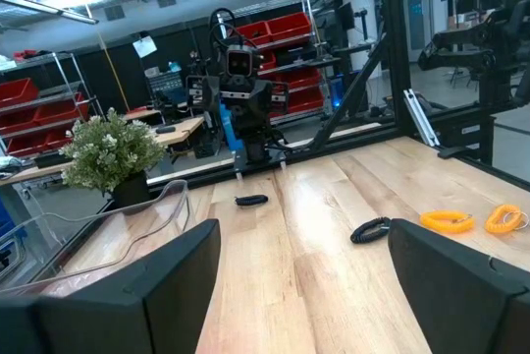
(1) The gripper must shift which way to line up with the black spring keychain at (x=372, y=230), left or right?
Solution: right
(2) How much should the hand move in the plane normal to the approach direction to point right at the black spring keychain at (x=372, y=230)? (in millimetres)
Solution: 116 mm right, 155 mm down
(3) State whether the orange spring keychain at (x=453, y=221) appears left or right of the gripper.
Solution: right
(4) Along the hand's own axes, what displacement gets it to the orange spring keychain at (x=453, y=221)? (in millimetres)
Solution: 217 mm right, 136 mm down, 273 mm forward
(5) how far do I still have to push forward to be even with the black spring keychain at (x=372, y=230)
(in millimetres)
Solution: approximately 285 mm
